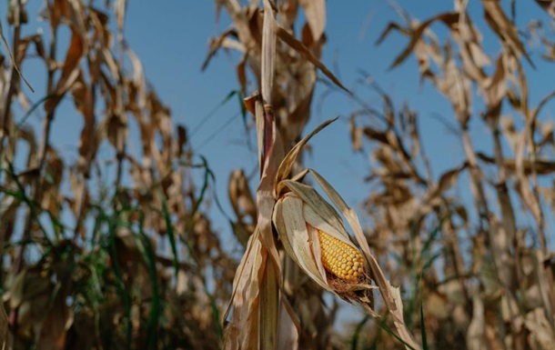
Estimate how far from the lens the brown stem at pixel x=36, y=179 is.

7.7 ft

